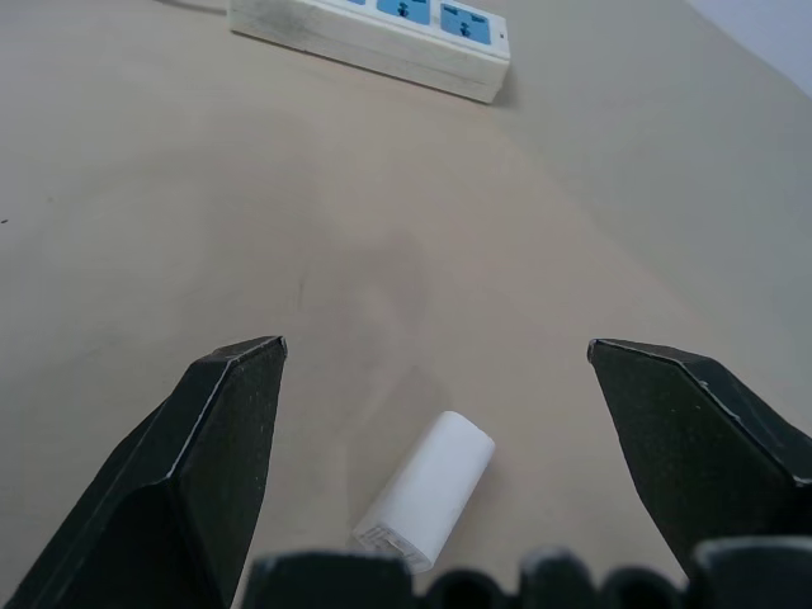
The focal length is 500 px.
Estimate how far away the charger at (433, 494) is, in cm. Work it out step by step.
Real span ≈ 2.6 cm
Edges: (396, 474), (462, 510)
Span in the image = √((462 − 396)² + (510 − 474)²) = 75 px
Distance from the camera = focal length × real span ÷ span in the image = 500 × 2.6 ÷ 75 = 17.3 cm
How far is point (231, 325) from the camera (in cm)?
20.3
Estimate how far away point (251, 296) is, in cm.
21.3
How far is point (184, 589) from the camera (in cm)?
6.2
